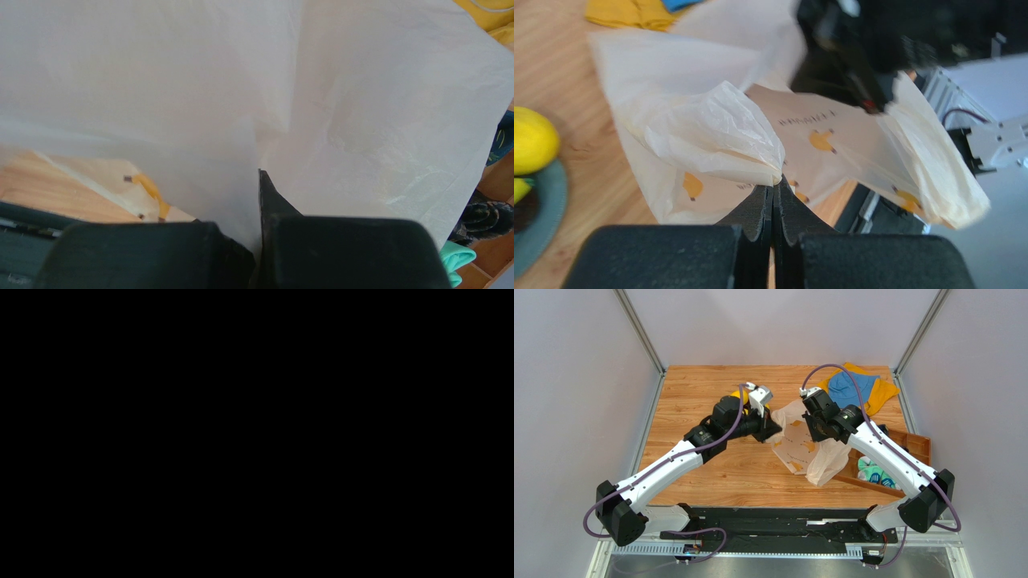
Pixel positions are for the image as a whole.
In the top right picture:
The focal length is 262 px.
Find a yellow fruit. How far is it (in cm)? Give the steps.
Pixel: (532, 141)
Edge pixels: (536, 112), (536, 170)
Span in pixels = 170 − 112 = 58 px
Real span ≈ 6.5 cm
Distance from the camera = focal length × real span ÷ span in pixels = 262 × 6.5 ÷ 58 = 29.4 cm
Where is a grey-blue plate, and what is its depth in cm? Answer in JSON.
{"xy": [547, 211], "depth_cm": 30.0}
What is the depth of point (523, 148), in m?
0.27
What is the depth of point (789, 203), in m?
0.10
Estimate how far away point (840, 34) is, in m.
0.13
